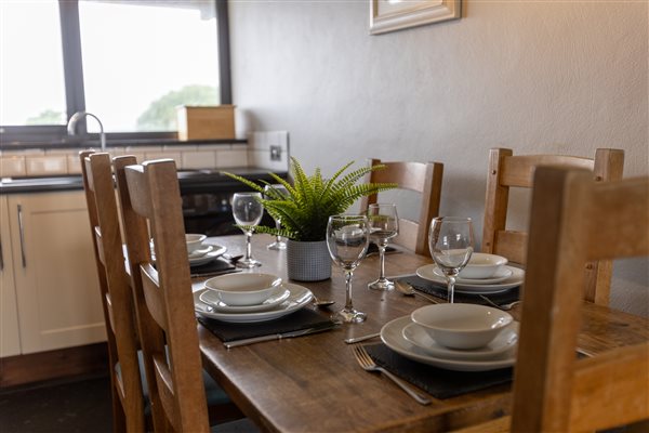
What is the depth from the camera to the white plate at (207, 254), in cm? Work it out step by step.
Edge pixels: (189, 263), (226, 247)
Real span across the view ≈ 10.6 cm
Span in the image = √((226 − 189)² + (263 − 247)²) = 40 px
Focal length ≈ 620 px
Depth = focal length × real span / span in the image = 620 × 10.6 / 40 = 164.3 cm
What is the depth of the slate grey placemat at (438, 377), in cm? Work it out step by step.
Edge pixels: (366, 350), (512, 378)
Real span across the view ≈ 20.8 cm
Span in the image = √((512 − 366)² + (378 − 350)²) = 149 px
Depth = focal length × real span / span in the image = 620 × 20.8 / 149 = 86.6 cm
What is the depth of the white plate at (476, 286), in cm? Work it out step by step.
Edge pixels: (415, 275), (524, 277)
Real span across the view ≈ 23.0 cm
Span in the image = √((524 − 415)² + (277 − 275)²) = 109 px
Depth = focal length × real span / span in the image = 620 × 23.0 / 109 = 130.8 cm
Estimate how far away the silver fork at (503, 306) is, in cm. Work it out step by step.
Edge pixels: (479, 296), (519, 302)
Real span across the view ≈ 8.1 cm
Span in the image = √((519 − 479)² + (302 − 296)²) = 40 px
Depth = focal length × real span / span in the image = 620 × 8.1 / 40 = 125.5 cm
